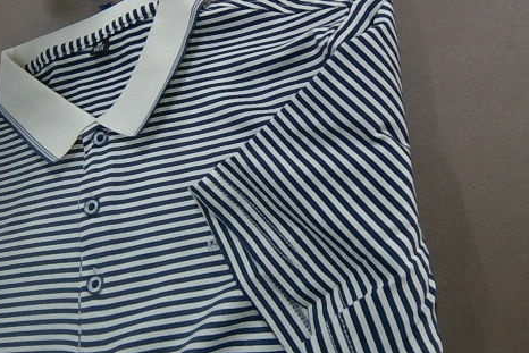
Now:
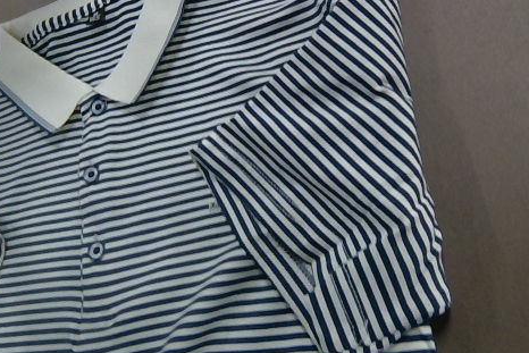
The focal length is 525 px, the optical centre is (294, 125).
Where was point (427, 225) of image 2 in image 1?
[422, 275]
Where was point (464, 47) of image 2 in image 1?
[462, 95]
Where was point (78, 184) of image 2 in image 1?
[79, 216]
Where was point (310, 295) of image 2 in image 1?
[306, 341]
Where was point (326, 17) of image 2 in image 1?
[327, 61]
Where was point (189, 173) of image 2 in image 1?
[188, 209]
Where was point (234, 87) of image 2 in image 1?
[235, 125]
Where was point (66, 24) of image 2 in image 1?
[70, 53]
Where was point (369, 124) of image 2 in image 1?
[367, 171]
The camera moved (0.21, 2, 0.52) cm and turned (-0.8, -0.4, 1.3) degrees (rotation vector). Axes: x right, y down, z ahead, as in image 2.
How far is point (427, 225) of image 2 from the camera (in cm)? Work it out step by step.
In image 1: (422, 275)
Lens distortion: small
Corrected for the turn = (422, 275) rotated by (0.8, 0.4, -1.3) degrees = (429, 264)
Disparity in y = 264 - 225 = 39 px
Pixels from centre = 264 - 125 = 139 px
Depth = (focal length * move down - pixels from centre * move ahead) / disparity = (525 * 2 - 139 * 0.52) / 39 = (1050 - 72.28) / 39 = 977.72 / 39 = 25.1 cm
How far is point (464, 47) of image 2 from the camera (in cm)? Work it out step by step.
In image 1: (462, 95)
Lens distortion: small
Corrected for the turn = (462, 95) rotated by (0.8, 0.4, -1.3) degrees = (465, 84)
Disparity in y = 84 - 47 = 37 px
Pixels from centre = 84 - 125 = -41 px
Depth = (focal length * move down - pixels from centre * move ahead) / disparity = (525 * 2 - (-41) * 0.52) / 37 = (1050 - (-21.32)) / 37 = 1071.32 / 37 = 29.0 cm
